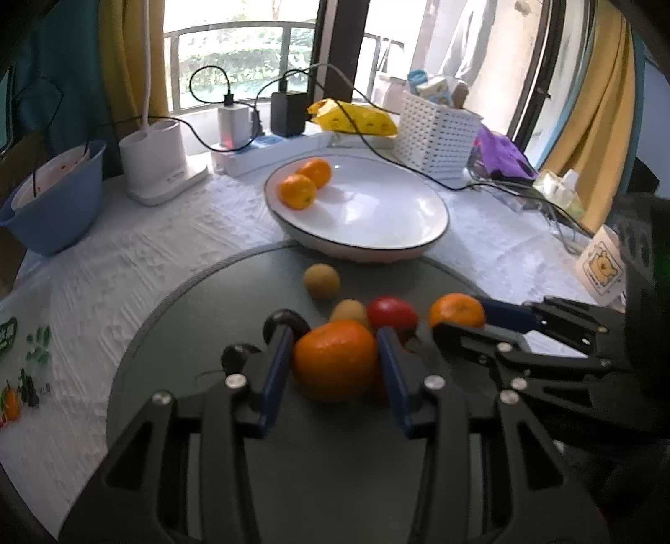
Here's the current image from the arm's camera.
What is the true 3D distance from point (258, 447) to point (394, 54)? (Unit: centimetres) 245.3 cm
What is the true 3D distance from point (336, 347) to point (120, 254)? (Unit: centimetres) 22.0 cm
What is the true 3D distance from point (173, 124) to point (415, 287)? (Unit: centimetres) 34.9 cm
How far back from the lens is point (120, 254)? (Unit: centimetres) 18.0 cm
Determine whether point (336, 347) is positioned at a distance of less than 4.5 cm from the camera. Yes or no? no
